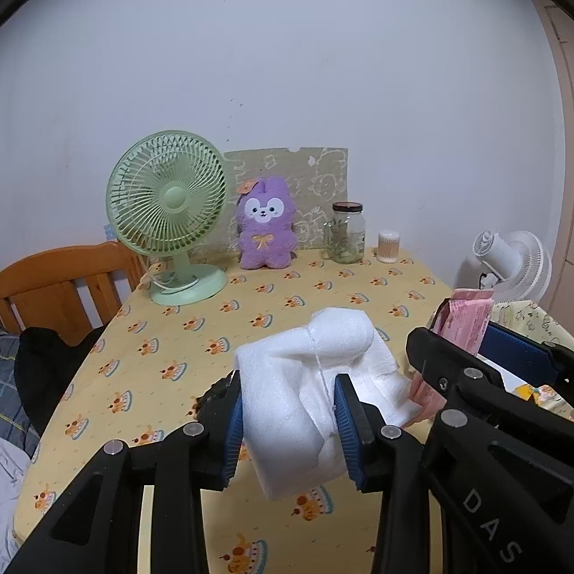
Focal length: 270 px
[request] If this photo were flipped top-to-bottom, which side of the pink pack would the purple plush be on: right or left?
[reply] left
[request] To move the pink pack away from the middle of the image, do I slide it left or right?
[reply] right
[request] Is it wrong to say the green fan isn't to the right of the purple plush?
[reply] no
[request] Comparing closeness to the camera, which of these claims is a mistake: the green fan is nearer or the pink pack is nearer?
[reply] the green fan is nearer
